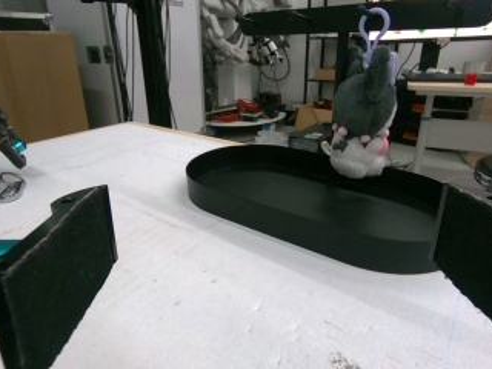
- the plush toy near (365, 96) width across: 0.056 metres
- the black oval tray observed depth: 0.400 metres
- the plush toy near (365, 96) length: 0.123 metres
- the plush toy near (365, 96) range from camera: 0.307 metres
